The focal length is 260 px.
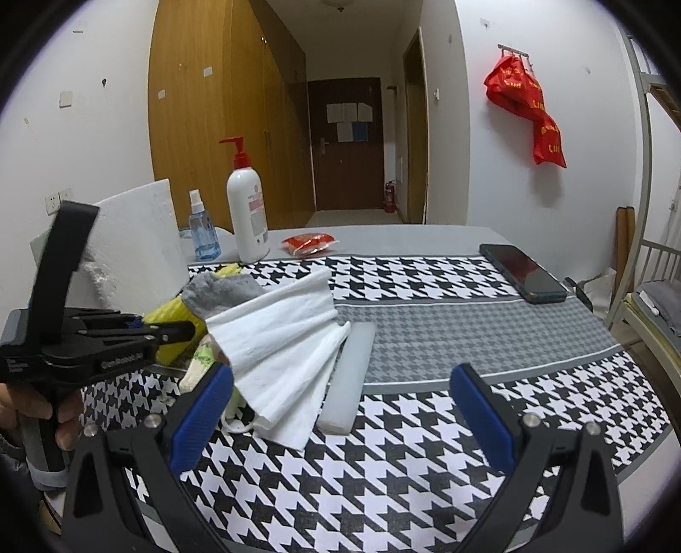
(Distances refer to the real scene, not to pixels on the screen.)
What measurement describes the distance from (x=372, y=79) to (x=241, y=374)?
402.9 centimetres

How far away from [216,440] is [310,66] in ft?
13.82

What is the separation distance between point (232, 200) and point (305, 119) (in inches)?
134.26

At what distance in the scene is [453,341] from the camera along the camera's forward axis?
0.21 meters

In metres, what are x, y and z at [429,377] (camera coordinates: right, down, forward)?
(0.067, 0.067, 0.182)

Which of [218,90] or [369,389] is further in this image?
[218,90]

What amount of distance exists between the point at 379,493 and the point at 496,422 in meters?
0.09

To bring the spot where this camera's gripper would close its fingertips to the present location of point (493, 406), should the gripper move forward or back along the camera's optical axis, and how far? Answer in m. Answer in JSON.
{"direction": "back", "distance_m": 0.057}

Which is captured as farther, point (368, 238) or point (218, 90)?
point (218, 90)

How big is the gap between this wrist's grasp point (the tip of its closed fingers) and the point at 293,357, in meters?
0.06

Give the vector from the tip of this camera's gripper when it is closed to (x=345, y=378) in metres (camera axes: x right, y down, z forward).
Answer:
(0.002, 0.027, 0.049)

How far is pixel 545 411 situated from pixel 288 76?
3162 mm

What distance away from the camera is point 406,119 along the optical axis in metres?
2.28

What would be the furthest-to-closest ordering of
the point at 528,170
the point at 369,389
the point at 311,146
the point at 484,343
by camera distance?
the point at 311,146
the point at 528,170
the point at 484,343
the point at 369,389

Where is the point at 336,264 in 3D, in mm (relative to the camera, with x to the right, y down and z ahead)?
(-6, -35, 365)

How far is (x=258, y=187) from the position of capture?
368 mm

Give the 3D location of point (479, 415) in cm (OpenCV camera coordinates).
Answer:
(5.0, 4.6, 7.7)

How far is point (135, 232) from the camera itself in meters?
0.23

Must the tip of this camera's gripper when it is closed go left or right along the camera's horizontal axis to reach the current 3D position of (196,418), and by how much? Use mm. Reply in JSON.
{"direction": "left", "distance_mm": 51}

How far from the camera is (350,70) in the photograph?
2726 millimetres

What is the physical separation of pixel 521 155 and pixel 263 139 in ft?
5.74

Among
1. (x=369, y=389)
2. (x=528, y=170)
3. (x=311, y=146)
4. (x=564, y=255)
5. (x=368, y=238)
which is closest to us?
(x=369, y=389)

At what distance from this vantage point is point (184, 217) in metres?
1.41

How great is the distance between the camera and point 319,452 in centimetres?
13.7

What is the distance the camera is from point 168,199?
284 mm

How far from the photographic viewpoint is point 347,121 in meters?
3.15
